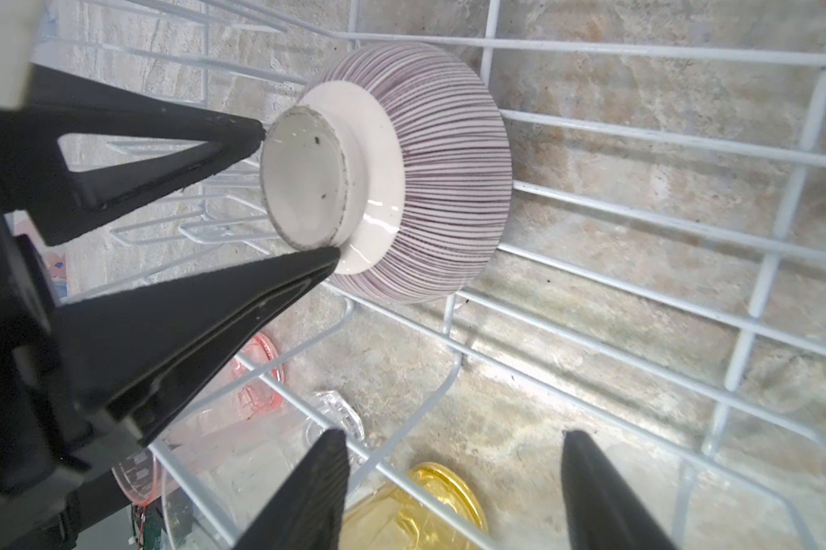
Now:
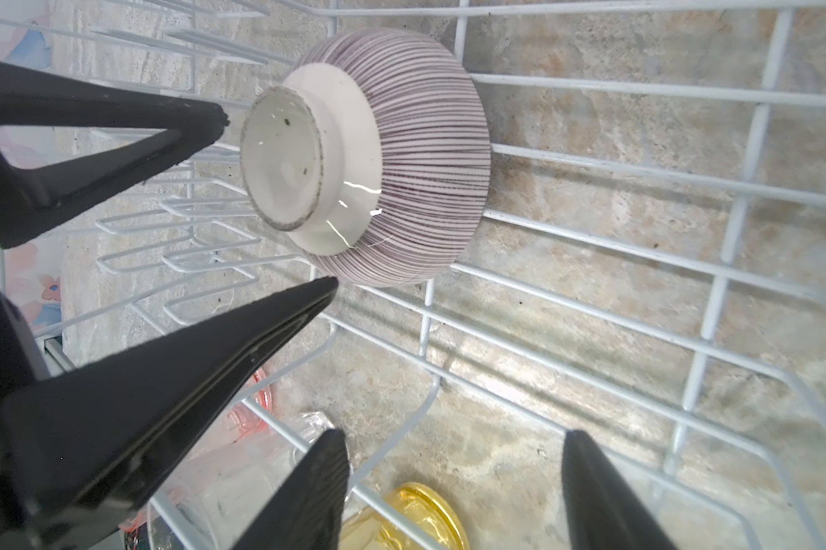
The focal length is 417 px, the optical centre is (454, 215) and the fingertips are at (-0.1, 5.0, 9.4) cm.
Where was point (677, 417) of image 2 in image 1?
[718, 396]
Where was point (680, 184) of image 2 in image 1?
[725, 158]
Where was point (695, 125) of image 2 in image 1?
[744, 95]
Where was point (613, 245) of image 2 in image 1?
[654, 219]
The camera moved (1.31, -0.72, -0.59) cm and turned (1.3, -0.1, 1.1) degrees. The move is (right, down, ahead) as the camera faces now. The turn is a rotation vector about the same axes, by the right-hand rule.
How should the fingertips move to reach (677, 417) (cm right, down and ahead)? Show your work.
Match in image 1: (718, 396)
Lens distortion: small
Corrected for the turn = (718, 396) rotated by (-1.3, 0.1, -1.1) degrees = (725, 402)
Shift in x = 725 - 677 = 48 px
Pixels from centre = 725 - 454 = 271 px
Depth = (focal length * move right - pixels from centre * move ahead) / shift = (417 * 1.31 - 271 * (-0.59)) / 48 = (546.27 - (-159.89)) / 48 = 706.16 / 48 = 14.7 cm
Right of the camera: about 8.0 cm
Down from the camera: about 6.7 cm
From the fingertips = (right, down, depth) - fingertips = (8.0, 6.7, 14.7) - (-0.1, 5.0, 9.4) = (8.1, 1.7, 5.3) cm
Is that point where the fingertips would close? no
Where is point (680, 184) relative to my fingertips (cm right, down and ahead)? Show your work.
Match in image 1: (725, 158)
Lens distortion: small
Corrected for the turn = (725, 158) rotated by (-1.3, 0.1, -1.1) degrees = (724, 162)
Shift in x = 724 - 680 = 44 px
Pixels from centre = 724 - 454 = 270 px
Depth = (focal length * move right - pixels from centre * move ahead) / shift = (417 * 1.31 - 270 * (-0.59)) / 44 = (546.27 - (-159.3)) / 44 = 705.57 / 44 = 16.0 cm
Right of the camera: about 8.8 cm
Down from the camera: about -1.1 cm
From the fingertips = (right, down, depth) - fingertips = (8.8, -1.1, 16.0) - (-0.1, 5.0, 9.4) = (8.9, -6.1, 6.6) cm
Is that point where the fingertips would close? no
